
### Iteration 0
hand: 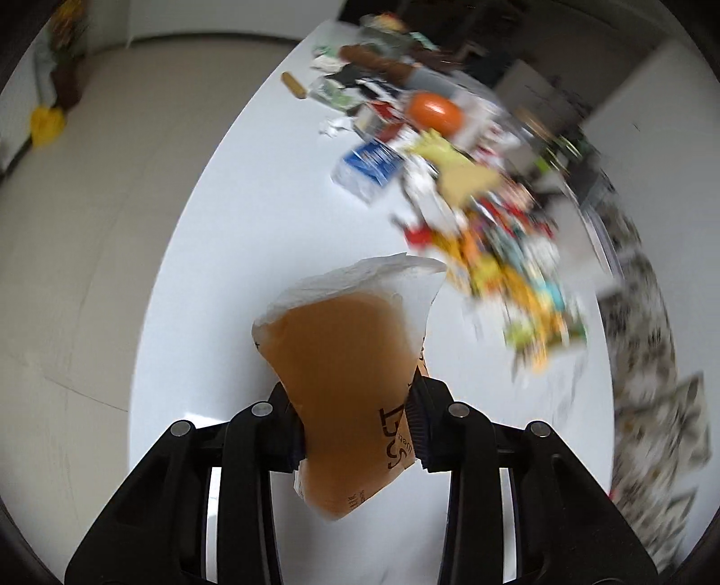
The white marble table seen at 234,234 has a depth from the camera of 23.1 cm.
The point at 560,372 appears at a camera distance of 33.4 cm.
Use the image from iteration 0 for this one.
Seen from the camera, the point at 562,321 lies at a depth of 28.3 cm.
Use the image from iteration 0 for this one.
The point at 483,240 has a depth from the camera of 30.4 cm.

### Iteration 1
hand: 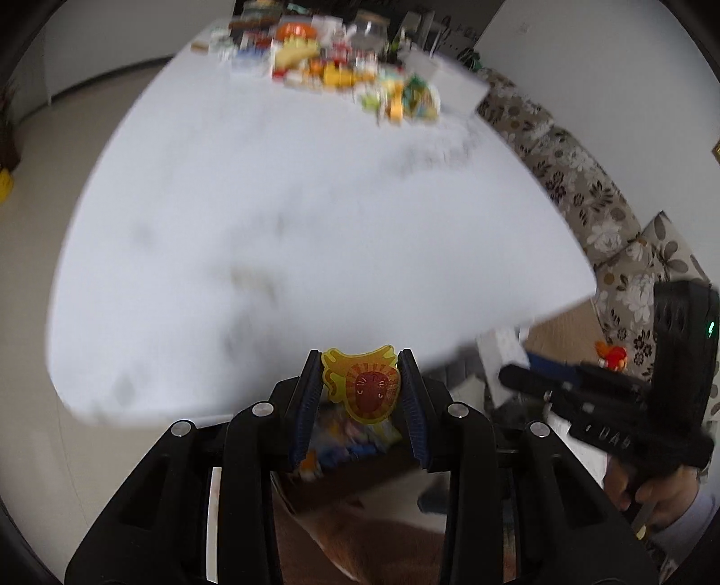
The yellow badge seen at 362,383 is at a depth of 10.1 cm.
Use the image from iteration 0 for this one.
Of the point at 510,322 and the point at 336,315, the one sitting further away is the point at 510,322.

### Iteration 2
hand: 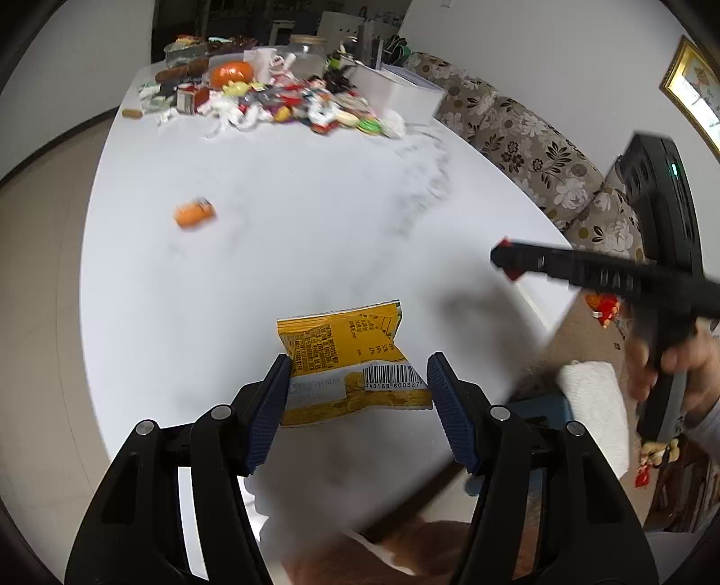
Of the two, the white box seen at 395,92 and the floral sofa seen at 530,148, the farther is the floral sofa.

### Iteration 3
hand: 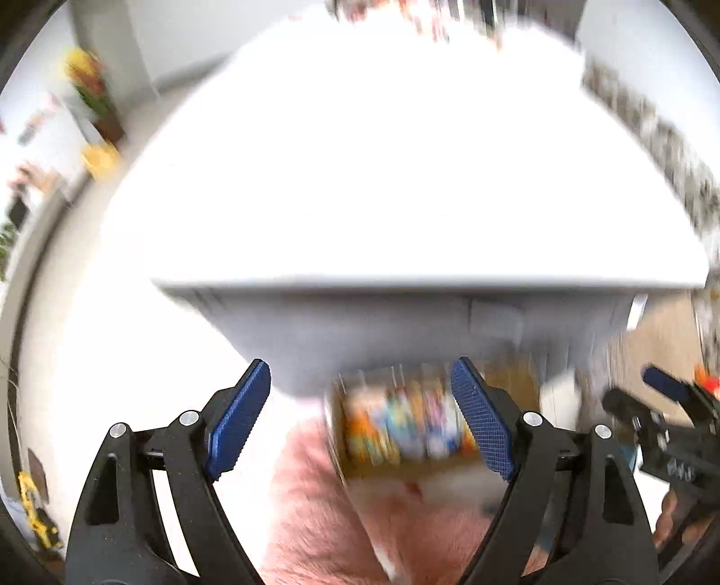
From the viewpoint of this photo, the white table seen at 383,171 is 17.7 cm away.
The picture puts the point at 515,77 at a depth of 32.9 cm.
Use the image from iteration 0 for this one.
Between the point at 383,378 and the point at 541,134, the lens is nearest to the point at 383,378.
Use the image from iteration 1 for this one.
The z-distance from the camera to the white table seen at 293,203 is 23.6 cm.
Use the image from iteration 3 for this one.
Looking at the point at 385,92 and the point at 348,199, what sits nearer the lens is the point at 348,199.
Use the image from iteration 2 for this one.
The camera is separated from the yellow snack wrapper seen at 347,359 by 11.8 cm.
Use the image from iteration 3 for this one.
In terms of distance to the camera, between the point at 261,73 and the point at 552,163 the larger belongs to the point at 261,73.
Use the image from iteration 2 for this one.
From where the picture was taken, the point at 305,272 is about 26.0 cm away.
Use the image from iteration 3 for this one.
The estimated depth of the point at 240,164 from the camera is 18.2 cm.
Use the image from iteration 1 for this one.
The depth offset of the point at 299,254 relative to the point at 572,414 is 10.3 cm.
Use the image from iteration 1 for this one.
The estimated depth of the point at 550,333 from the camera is 83.6 cm.
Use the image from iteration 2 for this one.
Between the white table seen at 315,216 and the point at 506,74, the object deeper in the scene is the point at 506,74.
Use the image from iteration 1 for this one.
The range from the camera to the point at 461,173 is 37.6 cm.
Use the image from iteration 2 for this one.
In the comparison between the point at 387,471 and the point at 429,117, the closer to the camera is the point at 387,471.
